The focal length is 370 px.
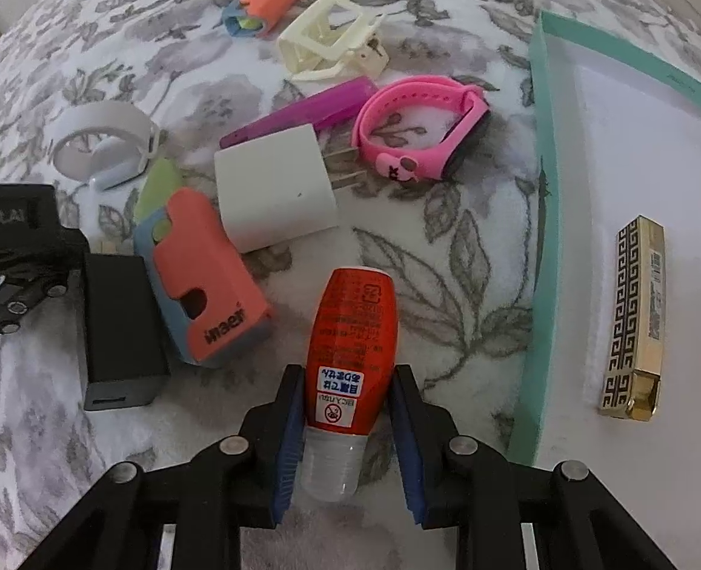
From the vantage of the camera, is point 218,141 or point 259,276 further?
point 218,141

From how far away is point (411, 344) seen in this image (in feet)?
0.446

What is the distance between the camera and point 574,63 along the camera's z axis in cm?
17.0

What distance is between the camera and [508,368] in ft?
0.427

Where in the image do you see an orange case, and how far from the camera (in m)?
(209,280), 0.127 m

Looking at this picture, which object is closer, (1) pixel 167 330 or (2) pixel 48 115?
(1) pixel 167 330

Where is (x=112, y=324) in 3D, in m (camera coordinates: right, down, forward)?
(-0.079, 0.014, 0.105)

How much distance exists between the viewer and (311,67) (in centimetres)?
17.2

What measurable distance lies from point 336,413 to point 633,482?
131mm

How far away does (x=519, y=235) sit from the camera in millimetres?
145

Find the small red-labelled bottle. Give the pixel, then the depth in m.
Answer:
(345,354), 0.110 m

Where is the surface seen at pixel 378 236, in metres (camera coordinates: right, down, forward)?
(0.011, -0.019, 0.149)

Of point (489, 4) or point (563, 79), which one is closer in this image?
point (563, 79)

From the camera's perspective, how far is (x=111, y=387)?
10.2 centimetres

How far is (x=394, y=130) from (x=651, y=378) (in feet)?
0.506

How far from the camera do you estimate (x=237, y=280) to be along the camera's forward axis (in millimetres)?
128

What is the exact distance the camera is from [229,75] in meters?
0.188

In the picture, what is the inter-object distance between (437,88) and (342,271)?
10.4 cm
